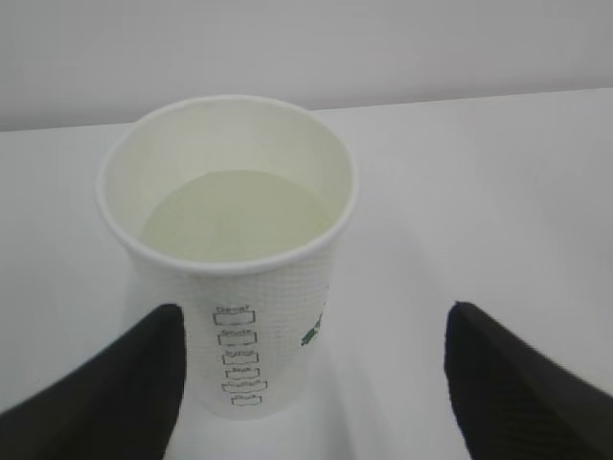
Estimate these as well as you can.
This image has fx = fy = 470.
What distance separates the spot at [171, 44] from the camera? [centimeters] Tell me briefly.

The camera is separated from the spot at [171, 44] by 36.2 centimeters.

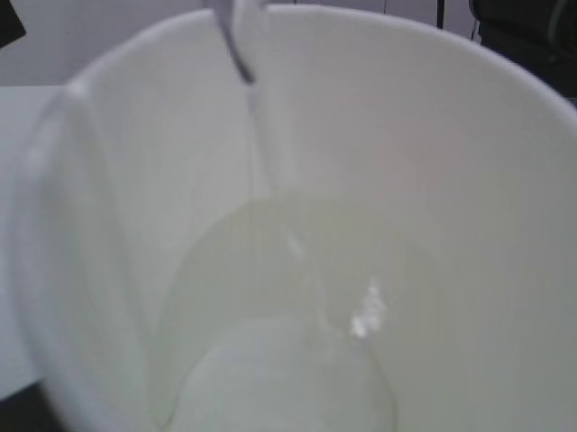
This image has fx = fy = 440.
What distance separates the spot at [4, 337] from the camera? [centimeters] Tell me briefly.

The camera is separated from the spot at [4, 337] by 27.8 centimeters.

